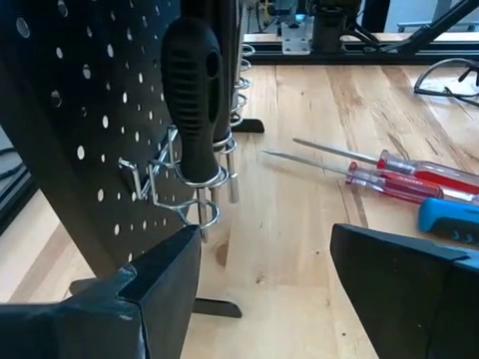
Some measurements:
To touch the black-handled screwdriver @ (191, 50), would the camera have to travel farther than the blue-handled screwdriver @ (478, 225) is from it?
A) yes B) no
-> B)
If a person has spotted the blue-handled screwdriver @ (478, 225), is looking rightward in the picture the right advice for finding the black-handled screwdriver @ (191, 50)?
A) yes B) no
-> B)
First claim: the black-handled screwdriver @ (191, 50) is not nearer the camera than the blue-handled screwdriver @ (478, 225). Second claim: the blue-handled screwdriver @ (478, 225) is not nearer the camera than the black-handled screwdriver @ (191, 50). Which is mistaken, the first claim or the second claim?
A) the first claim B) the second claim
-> A)
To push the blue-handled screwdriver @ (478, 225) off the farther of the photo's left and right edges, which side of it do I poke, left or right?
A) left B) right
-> B)
